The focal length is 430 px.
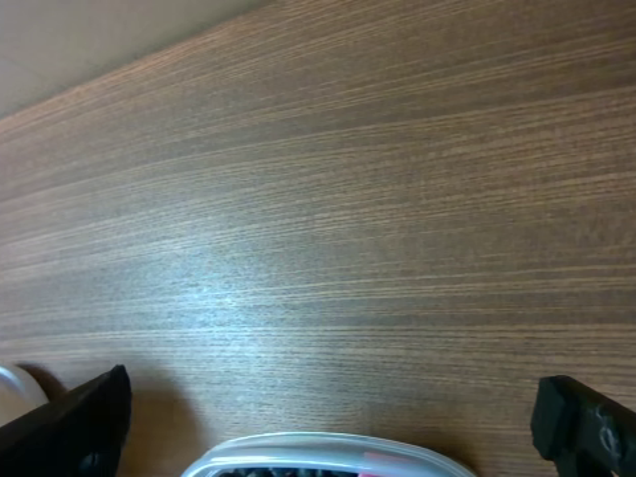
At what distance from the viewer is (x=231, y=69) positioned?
0.329m

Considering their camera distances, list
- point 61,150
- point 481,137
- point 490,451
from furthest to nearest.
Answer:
1. point 61,150
2. point 481,137
3. point 490,451

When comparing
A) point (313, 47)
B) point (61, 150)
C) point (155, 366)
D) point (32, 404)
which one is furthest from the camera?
point (61, 150)

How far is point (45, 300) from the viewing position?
38.5cm

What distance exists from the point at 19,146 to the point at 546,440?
1.670ft

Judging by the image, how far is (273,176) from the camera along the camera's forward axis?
0.297 metres

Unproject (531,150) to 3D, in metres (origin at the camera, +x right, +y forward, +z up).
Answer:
(0.116, 0.225, 0.048)

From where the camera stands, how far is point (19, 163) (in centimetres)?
43.4

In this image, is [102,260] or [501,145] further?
[102,260]

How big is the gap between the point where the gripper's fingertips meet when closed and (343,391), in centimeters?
16.7

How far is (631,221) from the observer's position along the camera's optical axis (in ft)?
0.657

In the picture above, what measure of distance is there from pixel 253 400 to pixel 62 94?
0.345m

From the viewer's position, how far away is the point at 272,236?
29.0 centimetres

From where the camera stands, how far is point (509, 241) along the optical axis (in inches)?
8.80

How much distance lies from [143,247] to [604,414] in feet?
1.076

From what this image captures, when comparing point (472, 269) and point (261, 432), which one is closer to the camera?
point (472, 269)

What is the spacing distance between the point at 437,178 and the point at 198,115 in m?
0.195

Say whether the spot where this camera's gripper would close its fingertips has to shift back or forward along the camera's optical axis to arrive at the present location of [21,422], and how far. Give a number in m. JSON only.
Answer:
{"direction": "back", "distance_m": 0.025}

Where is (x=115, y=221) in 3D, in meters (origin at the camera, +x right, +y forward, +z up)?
(-0.165, 0.360, 0.014)

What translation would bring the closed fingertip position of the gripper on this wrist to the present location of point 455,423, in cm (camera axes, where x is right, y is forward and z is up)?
(6.8, 12.8, -6.3)

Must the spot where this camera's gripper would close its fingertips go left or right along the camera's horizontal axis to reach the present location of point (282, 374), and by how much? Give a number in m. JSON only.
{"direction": "left", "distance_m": 0.026}

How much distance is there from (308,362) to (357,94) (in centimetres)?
17.3

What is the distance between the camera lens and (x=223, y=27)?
0.338 m

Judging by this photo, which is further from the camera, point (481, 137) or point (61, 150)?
point (61, 150)

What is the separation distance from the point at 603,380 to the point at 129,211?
0.341 m

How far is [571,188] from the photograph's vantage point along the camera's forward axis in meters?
0.214

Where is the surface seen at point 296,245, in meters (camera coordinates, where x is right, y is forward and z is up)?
(-0.014, 0.281, -0.005)
